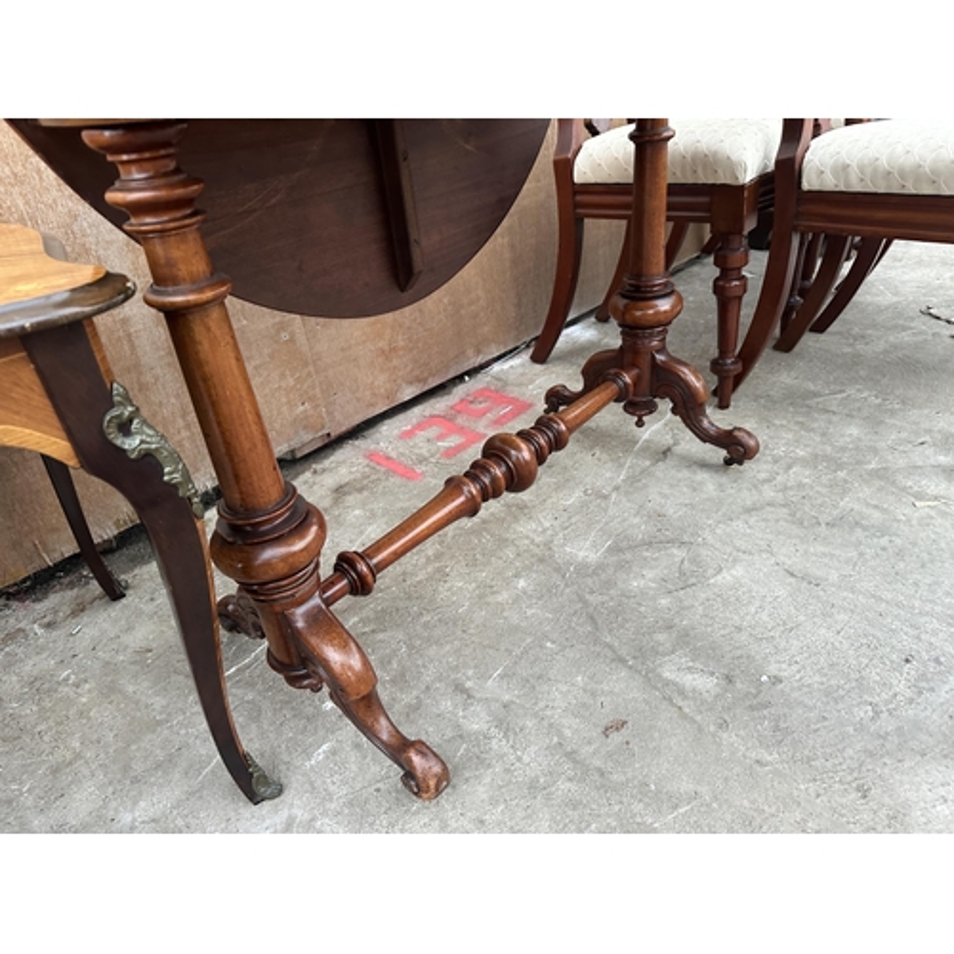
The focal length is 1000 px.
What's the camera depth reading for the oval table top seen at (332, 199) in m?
1.53 m

